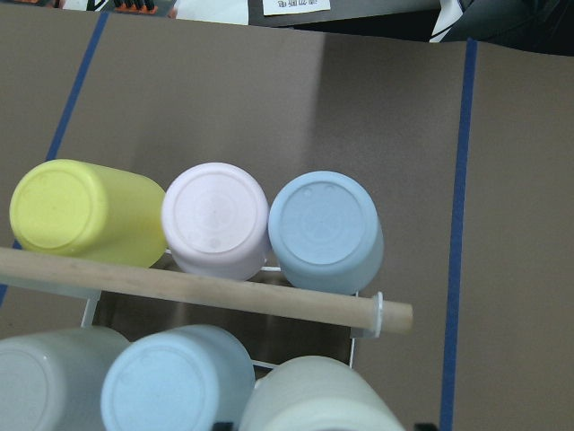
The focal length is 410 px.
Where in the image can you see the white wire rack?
(207, 289)

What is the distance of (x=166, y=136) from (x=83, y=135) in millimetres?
87

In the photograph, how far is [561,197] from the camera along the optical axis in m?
0.374

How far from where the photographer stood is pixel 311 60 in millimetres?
434

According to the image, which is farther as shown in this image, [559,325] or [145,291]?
[559,325]

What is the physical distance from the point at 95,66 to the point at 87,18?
2.71 inches

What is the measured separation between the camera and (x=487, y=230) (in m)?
0.370

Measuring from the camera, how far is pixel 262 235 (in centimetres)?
22.7

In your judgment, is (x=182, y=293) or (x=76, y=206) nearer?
(x=182, y=293)

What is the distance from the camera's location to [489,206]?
37.6 cm

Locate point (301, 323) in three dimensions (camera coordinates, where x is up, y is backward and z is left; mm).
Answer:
(-94, -356, -12)

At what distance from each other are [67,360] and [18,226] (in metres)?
0.079

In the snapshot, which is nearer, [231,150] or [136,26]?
[231,150]

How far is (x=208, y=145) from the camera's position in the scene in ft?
1.353

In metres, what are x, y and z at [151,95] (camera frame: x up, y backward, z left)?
(0.124, -0.433, 0.143)

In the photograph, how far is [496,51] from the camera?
422 millimetres

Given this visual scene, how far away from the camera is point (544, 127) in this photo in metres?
0.395

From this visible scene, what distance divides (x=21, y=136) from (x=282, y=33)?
0.294 m
